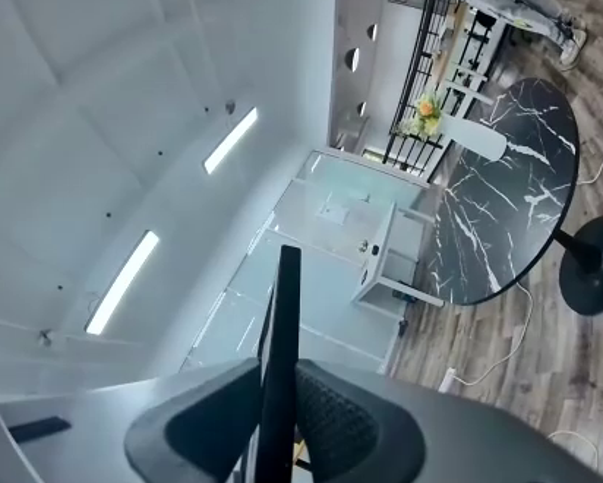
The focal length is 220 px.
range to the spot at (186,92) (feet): 8.4
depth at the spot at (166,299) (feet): 9.4
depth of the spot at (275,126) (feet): 14.2
